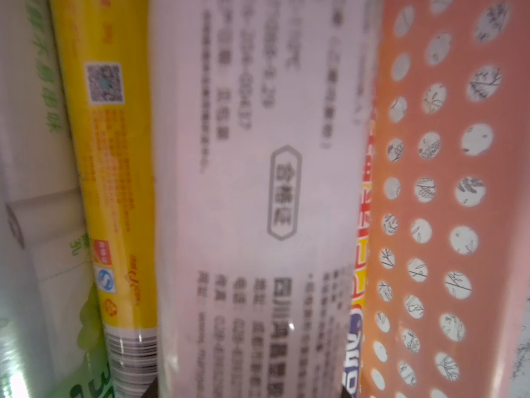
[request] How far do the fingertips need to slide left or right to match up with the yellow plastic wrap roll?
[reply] 4.4 centimetres to the left
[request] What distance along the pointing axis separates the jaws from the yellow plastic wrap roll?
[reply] 3.2 centimetres
